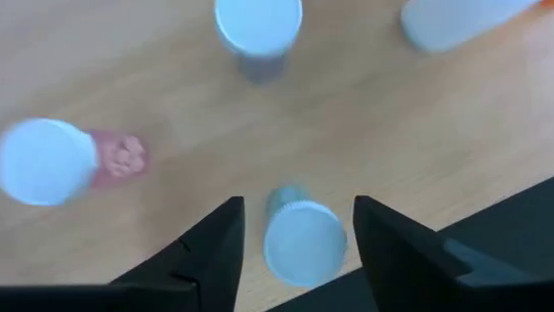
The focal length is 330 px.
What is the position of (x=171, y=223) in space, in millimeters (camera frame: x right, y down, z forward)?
(-51, 33, 162)

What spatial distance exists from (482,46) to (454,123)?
0.040 meters

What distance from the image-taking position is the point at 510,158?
166 millimetres

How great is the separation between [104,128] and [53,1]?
0.065m

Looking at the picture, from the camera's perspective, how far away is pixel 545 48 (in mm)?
164

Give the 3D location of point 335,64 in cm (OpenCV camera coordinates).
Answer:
(2.8, -4.4, 16.2)

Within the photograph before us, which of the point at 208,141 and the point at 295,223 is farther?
the point at 208,141

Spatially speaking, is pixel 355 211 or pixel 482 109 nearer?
pixel 355 211

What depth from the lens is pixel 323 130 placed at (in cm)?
16.3

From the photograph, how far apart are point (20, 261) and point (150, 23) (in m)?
0.132

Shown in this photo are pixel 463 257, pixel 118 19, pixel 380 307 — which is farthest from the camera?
pixel 118 19

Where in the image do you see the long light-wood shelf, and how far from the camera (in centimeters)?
(380, 138), 16.4 centimeters

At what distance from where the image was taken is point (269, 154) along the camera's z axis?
0.162 m

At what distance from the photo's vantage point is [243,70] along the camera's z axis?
0.160 metres

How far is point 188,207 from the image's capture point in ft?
0.531

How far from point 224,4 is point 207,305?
0.270 feet

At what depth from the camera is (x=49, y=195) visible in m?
0.099

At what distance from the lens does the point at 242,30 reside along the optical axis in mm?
100
